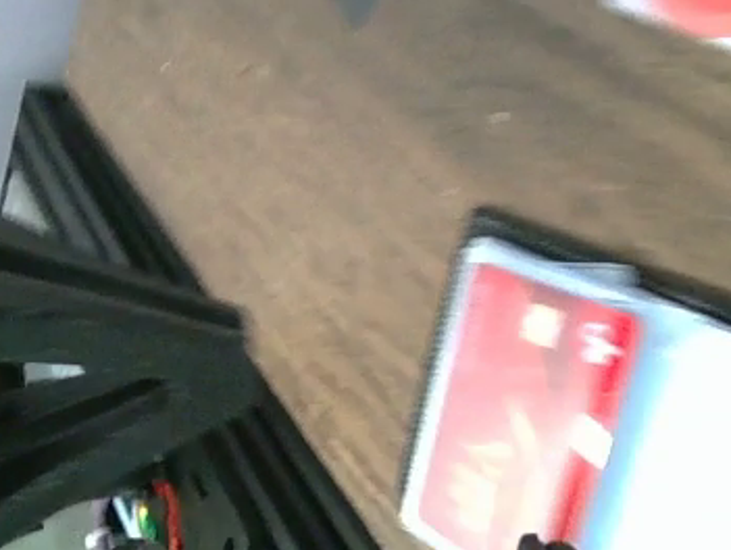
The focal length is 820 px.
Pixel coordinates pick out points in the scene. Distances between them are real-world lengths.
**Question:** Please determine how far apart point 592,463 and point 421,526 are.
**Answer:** Point 592,463 and point 421,526 are 0.067m apart.

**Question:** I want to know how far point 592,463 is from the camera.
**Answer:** Measured from the camera, point 592,463 is 0.215m away.

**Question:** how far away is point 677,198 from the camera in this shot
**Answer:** The image puts point 677,198 at a depth of 0.212m.

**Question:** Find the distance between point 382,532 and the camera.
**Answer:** The estimated depth of point 382,532 from the camera is 0.296m.

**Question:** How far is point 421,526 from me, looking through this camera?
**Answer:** Along the camera's viewing axis, point 421,526 is 0.257m out.

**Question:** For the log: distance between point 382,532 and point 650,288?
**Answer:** Point 382,532 and point 650,288 are 0.141m apart.

